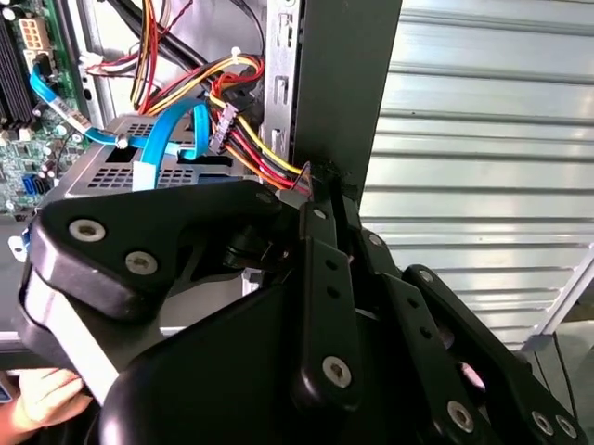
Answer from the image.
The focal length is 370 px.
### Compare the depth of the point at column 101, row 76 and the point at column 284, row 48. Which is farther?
the point at column 101, row 76

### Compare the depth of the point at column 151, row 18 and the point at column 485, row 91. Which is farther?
the point at column 485, row 91

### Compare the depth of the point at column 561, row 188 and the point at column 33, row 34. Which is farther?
the point at column 561, row 188

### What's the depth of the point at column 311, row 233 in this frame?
113 millimeters

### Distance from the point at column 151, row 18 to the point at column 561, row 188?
441 millimeters

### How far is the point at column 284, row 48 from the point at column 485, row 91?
268 millimeters

